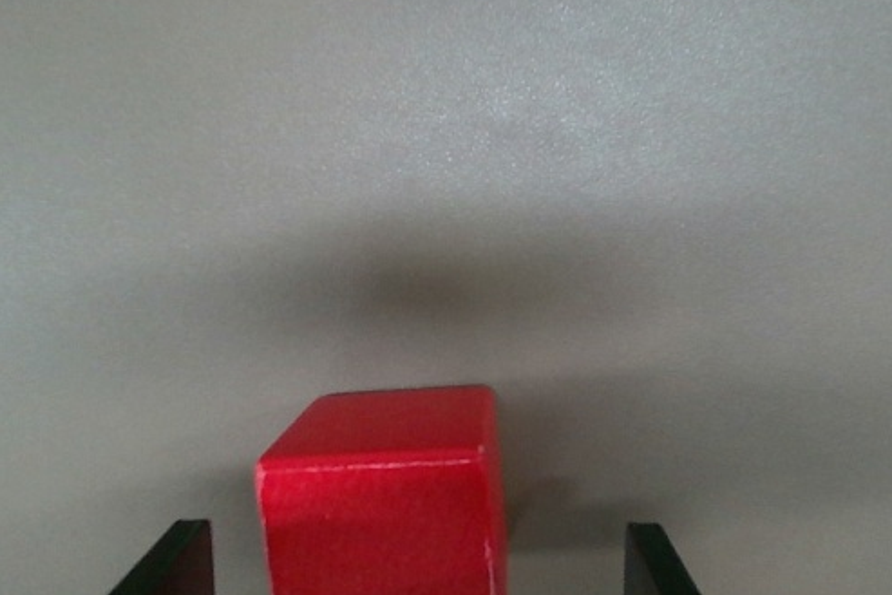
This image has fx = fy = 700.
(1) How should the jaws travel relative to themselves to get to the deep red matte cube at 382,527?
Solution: 0.7 centimeters to the left / 1.0 centimeters up / 1.5 centimeters back
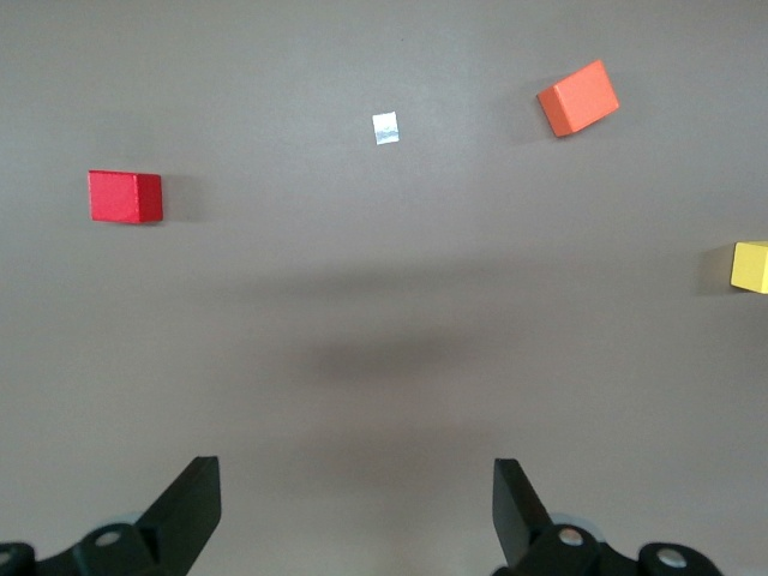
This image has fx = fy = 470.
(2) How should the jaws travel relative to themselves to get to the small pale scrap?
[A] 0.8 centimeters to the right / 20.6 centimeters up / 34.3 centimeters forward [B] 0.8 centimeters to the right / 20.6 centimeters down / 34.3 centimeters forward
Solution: [A] 0.8 centimeters to the right / 20.6 centimeters up / 34.3 centimeters forward
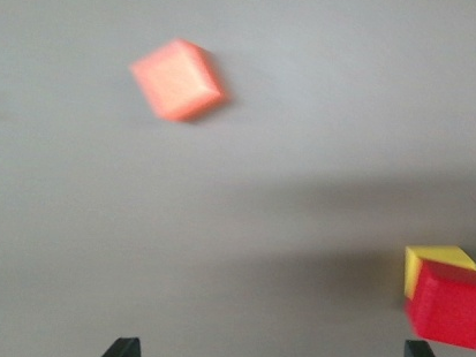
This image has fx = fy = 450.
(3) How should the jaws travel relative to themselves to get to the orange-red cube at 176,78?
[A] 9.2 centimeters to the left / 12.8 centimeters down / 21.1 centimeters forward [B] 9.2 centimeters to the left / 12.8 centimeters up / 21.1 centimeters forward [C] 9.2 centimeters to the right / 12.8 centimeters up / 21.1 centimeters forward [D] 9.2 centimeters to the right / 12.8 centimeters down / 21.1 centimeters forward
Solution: [B] 9.2 centimeters to the left / 12.8 centimeters up / 21.1 centimeters forward
